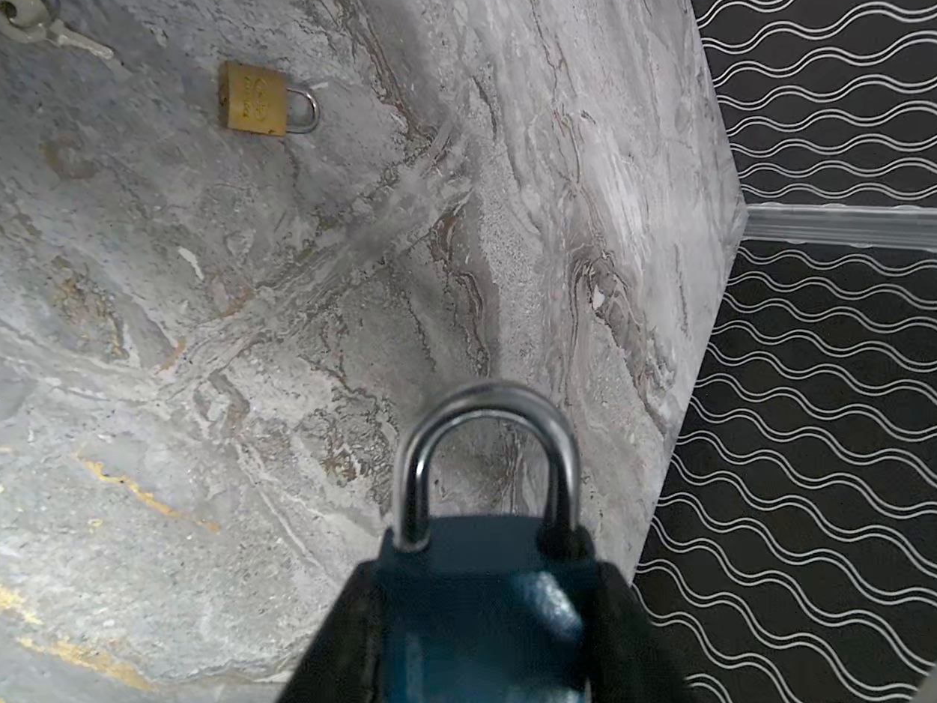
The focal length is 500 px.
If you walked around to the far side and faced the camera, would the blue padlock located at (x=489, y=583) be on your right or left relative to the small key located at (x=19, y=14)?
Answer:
Left
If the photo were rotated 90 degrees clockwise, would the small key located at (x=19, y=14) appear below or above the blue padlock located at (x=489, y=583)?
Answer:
Above
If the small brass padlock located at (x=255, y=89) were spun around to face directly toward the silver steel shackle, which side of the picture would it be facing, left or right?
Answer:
Right
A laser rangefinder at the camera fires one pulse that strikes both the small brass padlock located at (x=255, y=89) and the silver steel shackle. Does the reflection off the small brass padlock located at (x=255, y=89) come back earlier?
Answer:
No
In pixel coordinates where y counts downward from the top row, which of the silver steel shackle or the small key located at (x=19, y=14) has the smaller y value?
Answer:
The small key
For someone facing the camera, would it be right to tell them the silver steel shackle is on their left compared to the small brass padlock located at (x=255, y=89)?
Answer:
Yes
